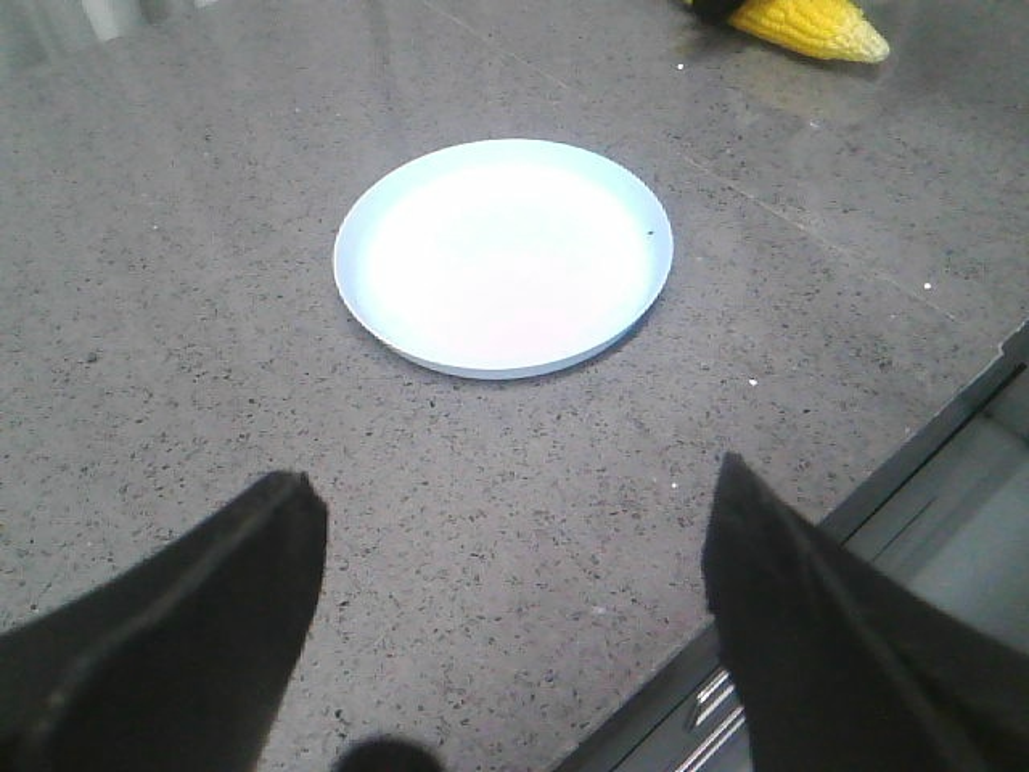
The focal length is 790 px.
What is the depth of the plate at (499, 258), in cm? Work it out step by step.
Physical span ~ 18.1 cm
Edge pixels: (335, 259), (671, 259)
Span in pixels = 671 - 335 = 336 px
Depth = focal length * physical span / span in pixels = 790 * 18.1 / 336 = 42.6 cm
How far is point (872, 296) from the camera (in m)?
0.415
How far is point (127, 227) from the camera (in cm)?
48.7
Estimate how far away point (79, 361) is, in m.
0.416
